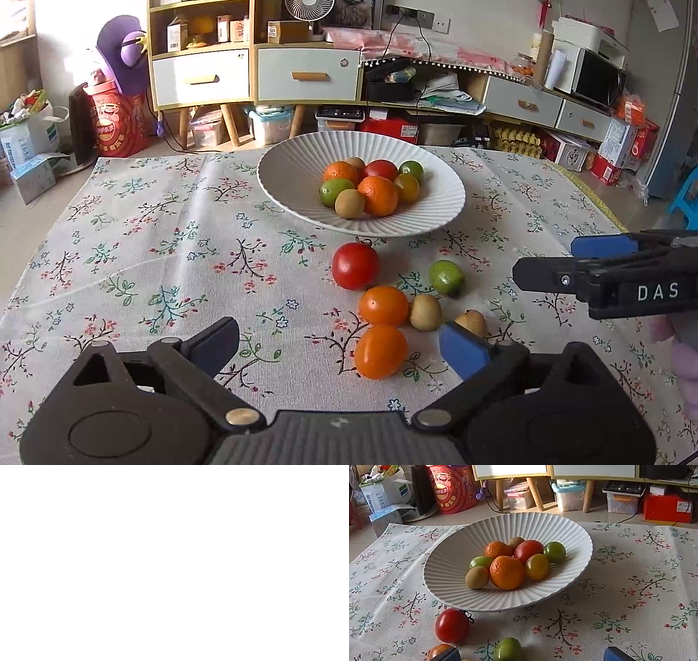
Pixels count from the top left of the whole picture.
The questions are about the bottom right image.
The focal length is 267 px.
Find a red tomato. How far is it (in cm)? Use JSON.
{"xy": [452, 626], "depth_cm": 25.7}
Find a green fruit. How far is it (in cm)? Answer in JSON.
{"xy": [508, 654], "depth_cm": 22.1}
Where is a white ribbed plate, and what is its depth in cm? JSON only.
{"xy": [448, 568], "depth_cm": 32.8}
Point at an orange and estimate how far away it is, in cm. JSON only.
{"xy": [507, 572], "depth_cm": 28.9}
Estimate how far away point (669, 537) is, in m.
0.351
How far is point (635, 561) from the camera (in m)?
0.328
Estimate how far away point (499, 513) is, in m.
1.310
